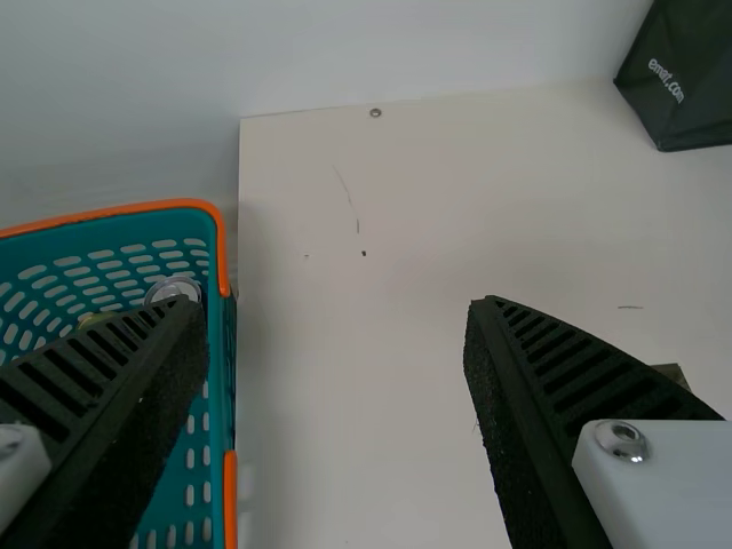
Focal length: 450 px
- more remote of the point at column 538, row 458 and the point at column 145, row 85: the point at column 145, row 85
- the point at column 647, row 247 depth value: 44.3 centimeters
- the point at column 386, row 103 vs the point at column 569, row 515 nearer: the point at column 569, row 515
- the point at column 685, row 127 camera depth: 48.9 centimeters
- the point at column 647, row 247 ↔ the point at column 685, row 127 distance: 16.0 centimeters
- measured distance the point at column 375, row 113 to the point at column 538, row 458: 52.6 centimeters
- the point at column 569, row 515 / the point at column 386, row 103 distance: 55.1 centimeters
